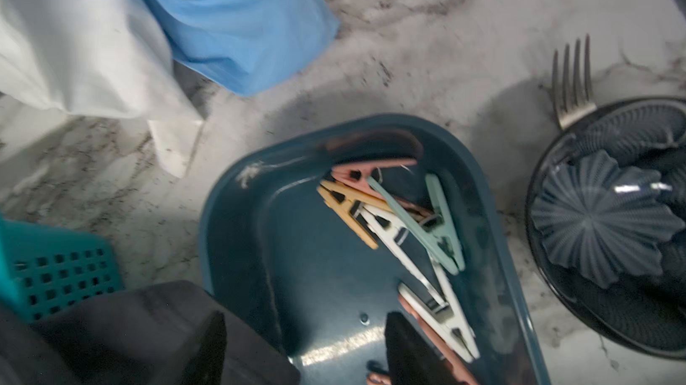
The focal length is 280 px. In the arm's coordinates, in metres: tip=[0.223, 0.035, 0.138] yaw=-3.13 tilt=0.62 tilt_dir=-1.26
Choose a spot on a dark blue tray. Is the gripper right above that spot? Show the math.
Dark blue tray: pixel (295, 274)
Where the gripper would land: (340, 263)
Offset right in the image ≈ -0.035 m
Offset up in the image ≈ -0.010 m
Image right, in the arm's axes = (cos(yaw), sin(yaw)) = (cos(-3.13), sin(-3.13)) = (-1.000, -0.012)
Image up, in the arm's axes = (-sin(yaw), cos(yaw)) = (0.012, -1.000)
Move = offset right × image right + offset up × image up = -0.035 × (-1.000, -0.012) + (-0.010) × (0.012, -1.000) = (0.035, 0.010) m
Goal = tip + move = (0.223, 0.035) + (0.035, 0.010) = (0.258, 0.045) m
Length of the move = √(0.035² + 0.010²) = 0.036 m
Lined up (within 0.02 m)? 0.036 ≥ 0.02, so no
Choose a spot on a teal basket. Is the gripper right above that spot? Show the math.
Teal basket: pixel (48, 267)
Where the gripper would land: (340, 263)
Offset right in the image ≈ -0.185 m
Offset up in the image ≈ 0.001 m
Image right, in the arm's axes = (cos(yaw), sin(yaw)) = (cos(-3.13), sin(-3.13)) = (-1.000, -0.012)
Image up, in the arm's axes = (-sin(yaw), cos(yaw)) = (0.012, -1.000)
Move = offset right × image right + offset up × image up = -0.185 × (-1.000, -0.012) + 0.001 × (0.012, -1.000) = (0.185, 0.001) m
Goal = tip + move = (0.223, 0.035) + (0.185, 0.001) = (0.408, 0.036) m
Length of the move = √(0.185² + 0.001²) = 0.185 m
Lined up (within 0.02 m)? 0.185 ≥ 0.02, so no
